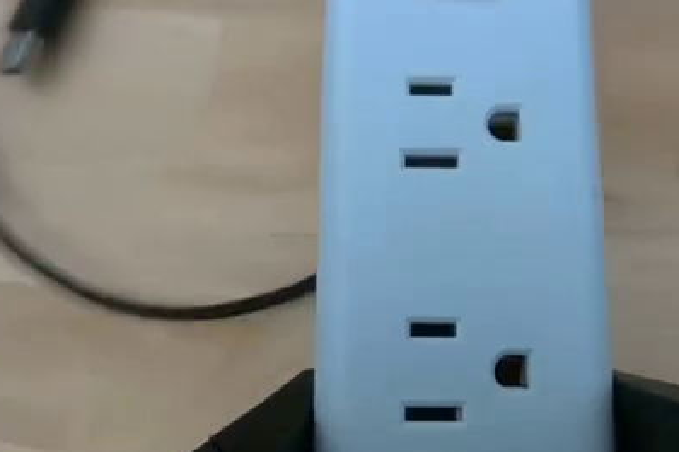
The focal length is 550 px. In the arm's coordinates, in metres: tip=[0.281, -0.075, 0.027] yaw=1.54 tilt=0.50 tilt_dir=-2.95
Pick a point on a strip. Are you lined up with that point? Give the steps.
Strip: at (463, 278)
Where the gripper would land: (441, 390)
Gap right in the image: about 0.004 m
Gap up in the image: about 0.018 m
Image right, in the arm's axes = (cos(yaw), sin(yaw)) = (cos(1.54), sin(1.54)) = (0.031, 1.000)
Image up, in the arm's axes = (-sin(yaw), cos(yaw)) = (-1.000, 0.031)
Move = gap right * image right + gap up * image up = 0.004 * (0.031, 1.000) + 0.018 * (-1.000, 0.031) = (-0.018, 0.005) m
Target = tip + move = (0.281, -0.075) + (-0.018, 0.005) = (0.263, -0.070) m
Length of the move = sqrt((-0.018)^2 + 0.005^2) = 0.019 m
Lined up (within 0.02 m)? 0.019 < 0.02, so yes
